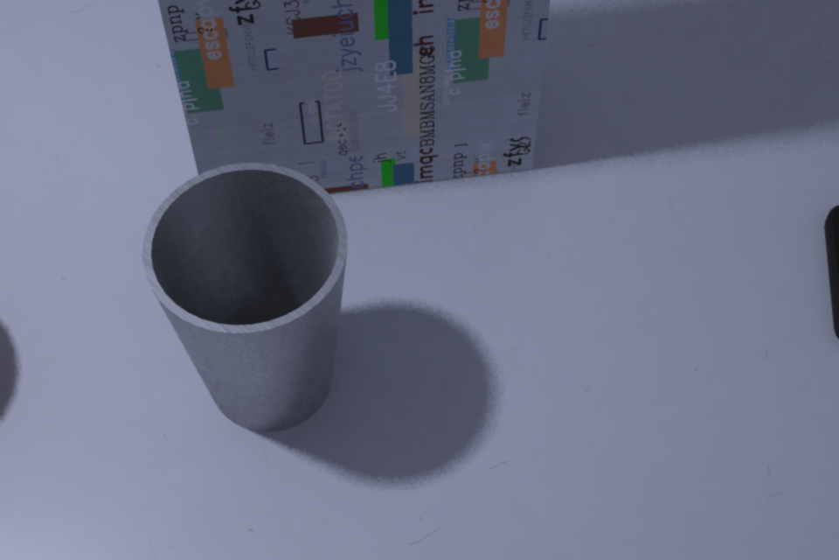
### Compute the depth of pixel (403, 79) in camera coordinates.
1: 110.6 centimeters
2: 53.6 centimeters
2

### What's the distance from my viewpoint to the cup at (252, 275)?
1: 106.4 centimeters
2: 52.7 centimeters
2

### From where this photo was taken, how far away is pixel (835, 337)?
1: 55.3 centimeters
2: 27.0 centimeters
1

### Along the viewing direction, how far away is pixel (204, 93)?
1: 13.4 centimeters
2: 52.6 centimeters
3: 26.6 centimeters
2

### Along the viewing direction, how far away is pixel (428, 14)?
1: 184.1 centimeters
2: 50.8 centimeters
3: 96.7 centimeters
4: 26.7 centimeters
2

### Estimate the distance between the camera and pixel (283, 214).
1: 29.7 centimeters
2: 83.8 centimeters
3: 140.8 centimeters
4: 49.9 centimeters
4

### Let me know the depth of pixel (491, 339).
1: 55.3 centimeters
2: 26.9 centimeters
1

### From this vantage point, how far off is pixel (737, 516)?
1: 51.2 centimeters
2: 31.4 centimeters
1

